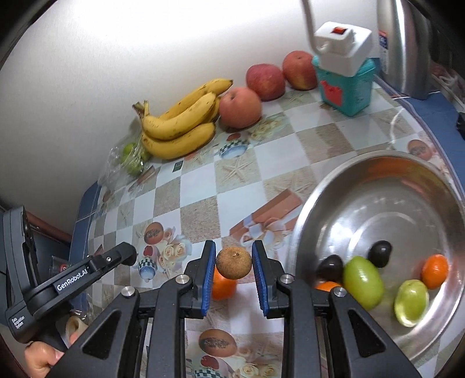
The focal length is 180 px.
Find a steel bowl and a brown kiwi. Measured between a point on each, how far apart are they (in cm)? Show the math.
Steel bowl: pixel (357, 200), depth ≈ 16.2 cm
Brown kiwi: pixel (233, 260), depth ≈ 11.3 cm
Gap across the image ≈ 14.4 cm
Depth gap = 16.2 − 11.3 = 4.9 cm
Total distance = √(gap across the image² + depth gap²) = √(14.4² + 4.9²) = 15.2 cm
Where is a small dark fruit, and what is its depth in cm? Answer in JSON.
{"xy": [380, 251], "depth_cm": 11.8}
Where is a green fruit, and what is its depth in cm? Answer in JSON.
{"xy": [362, 280], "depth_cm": 10.8}
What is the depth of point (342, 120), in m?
0.210
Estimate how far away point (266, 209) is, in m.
0.210
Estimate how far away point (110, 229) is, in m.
0.349
